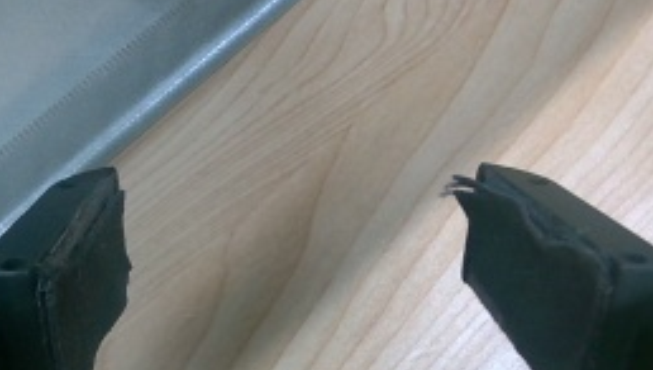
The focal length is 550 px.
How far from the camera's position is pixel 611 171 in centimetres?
19.5

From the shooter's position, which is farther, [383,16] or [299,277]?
[383,16]

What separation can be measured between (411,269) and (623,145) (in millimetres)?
84

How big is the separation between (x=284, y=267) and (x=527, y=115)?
98mm

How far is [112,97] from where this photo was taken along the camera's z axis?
188mm

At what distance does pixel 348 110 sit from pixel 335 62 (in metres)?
0.02

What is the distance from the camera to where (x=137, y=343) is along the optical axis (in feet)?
0.55

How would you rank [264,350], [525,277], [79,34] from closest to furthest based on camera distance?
1. [525,277]
2. [264,350]
3. [79,34]

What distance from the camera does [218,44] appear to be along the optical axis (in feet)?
0.64

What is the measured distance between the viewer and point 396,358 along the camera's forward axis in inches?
6.83

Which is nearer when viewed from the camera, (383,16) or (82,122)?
(82,122)

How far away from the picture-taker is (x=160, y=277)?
0.17 metres

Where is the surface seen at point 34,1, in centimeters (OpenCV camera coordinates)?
(-10.9, -6.9, 19.7)

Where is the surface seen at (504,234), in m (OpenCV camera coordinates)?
(0.030, 0.009, 0.099)

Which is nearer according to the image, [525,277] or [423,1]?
[525,277]

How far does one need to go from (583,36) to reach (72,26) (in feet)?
0.60

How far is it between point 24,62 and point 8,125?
25 mm

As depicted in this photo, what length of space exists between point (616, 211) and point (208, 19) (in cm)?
15.3

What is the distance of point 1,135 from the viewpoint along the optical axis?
182mm

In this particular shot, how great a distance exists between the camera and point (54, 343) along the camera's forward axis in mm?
70

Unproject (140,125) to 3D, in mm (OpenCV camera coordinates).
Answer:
(-64, -21, 185)

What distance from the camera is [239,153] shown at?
0.19m

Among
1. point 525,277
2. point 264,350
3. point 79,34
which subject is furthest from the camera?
point 79,34
